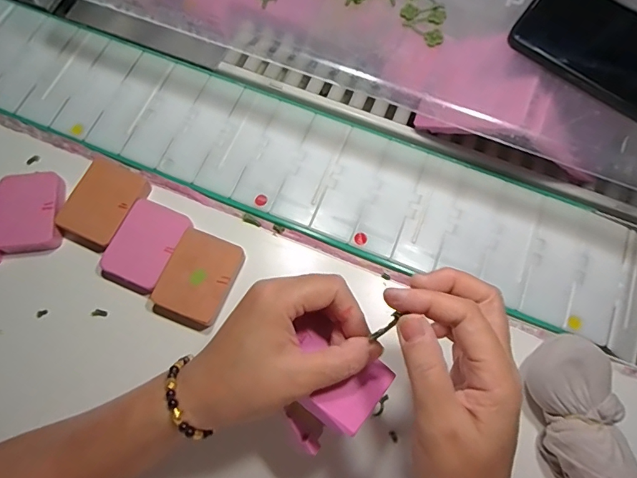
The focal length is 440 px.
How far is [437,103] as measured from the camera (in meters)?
0.328

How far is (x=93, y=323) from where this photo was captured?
450 mm

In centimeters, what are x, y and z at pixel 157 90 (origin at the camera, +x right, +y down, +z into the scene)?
(-15.8, -14.5, 42.8)

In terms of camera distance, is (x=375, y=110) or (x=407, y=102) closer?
(x=407, y=102)

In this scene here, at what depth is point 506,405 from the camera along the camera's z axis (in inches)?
8.71

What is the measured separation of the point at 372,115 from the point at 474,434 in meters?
0.315

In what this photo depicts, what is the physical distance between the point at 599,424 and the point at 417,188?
22.5cm

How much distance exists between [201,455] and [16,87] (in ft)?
1.263

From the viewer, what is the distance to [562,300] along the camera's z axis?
1.221 ft

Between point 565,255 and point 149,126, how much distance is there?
1.298 ft

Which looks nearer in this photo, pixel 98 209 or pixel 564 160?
pixel 564 160

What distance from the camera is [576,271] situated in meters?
0.381

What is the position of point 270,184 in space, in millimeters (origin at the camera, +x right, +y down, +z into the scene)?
(-44, -50, 399)

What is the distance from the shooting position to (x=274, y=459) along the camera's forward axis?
1.101 feet

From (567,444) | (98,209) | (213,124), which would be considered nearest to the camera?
(567,444)

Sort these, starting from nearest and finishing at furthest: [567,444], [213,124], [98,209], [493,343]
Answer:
[493,343] → [567,444] → [98,209] → [213,124]

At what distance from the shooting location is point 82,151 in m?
0.413

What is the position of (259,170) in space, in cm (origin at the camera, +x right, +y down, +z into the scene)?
(-5.5, -6.3, 40.3)

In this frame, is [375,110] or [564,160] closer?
[564,160]

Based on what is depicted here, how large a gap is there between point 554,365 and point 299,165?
0.263 metres

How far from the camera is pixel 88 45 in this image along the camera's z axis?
0.443 meters

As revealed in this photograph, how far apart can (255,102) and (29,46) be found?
9.39 inches

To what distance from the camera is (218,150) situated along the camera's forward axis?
1.347ft
